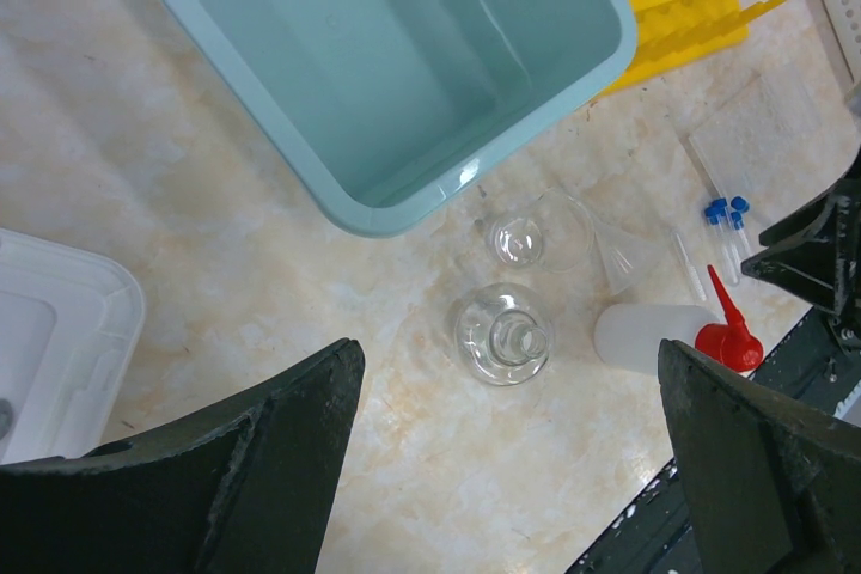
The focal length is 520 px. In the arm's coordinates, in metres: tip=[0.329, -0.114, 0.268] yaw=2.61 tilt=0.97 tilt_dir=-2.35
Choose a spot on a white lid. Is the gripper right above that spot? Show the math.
White lid: pixel (68, 298)
Spot straight below the gripper: (391, 330)
Gap right in the image ~ -0.194 m
Gap up in the image ~ 0.020 m
Image right, in the arm's axes = (cos(yaw), sin(yaw)) = (cos(2.61), sin(2.61)) = (-0.862, 0.507)
Image up, in the arm's axes = (-sin(yaw), cos(yaw)) = (-0.507, -0.862)
Move = gap right * image right + gap up * image up = -0.194 * (-0.862, 0.507) + 0.020 * (-0.507, -0.862) = (0.157, -0.116) m
Target = tip + move = (0.329, -0.114) + (0.157, -0.116) = (0.486, -0.230) m
Length of the move = sqrt(0.157**2 + (-0.116)**2) = 0.195 m
Lined up (within 0.02 m)? 0.195 >= 0.02, so no
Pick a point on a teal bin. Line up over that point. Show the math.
Teal bin: pixel (396, 90)
Spot straight below the gripper: (391, 330)
Gap right in the image ~ -0.002 m
Gap up in the image ~ 0.181 m
Image right, in the arm's axes = (cos(yaw), sin(yaw)) = (cos(2.61), sin(2.61)) = (-0.862, 0.507)
Image up, in the arm's axes = (-sin(yaw), cos(yaw)) = (-0.507, -0.862)
Move = gap right * image right + gap up * image up = -0.002 * (-0.862, 0.507) + 0.181 * (-0.507, -0.862) = (-0.090, -0.157) m
Target = tip + move = (0.329, -0.114) + (-0.090, -0.157) = (0.239, -0.271) m
Length of the move = sqrt((-0.090)**2 + (-0.157)**2) = 0.181 m
Lined up before moving (within 0.02 m)? 0.181 >= 0.02, so no
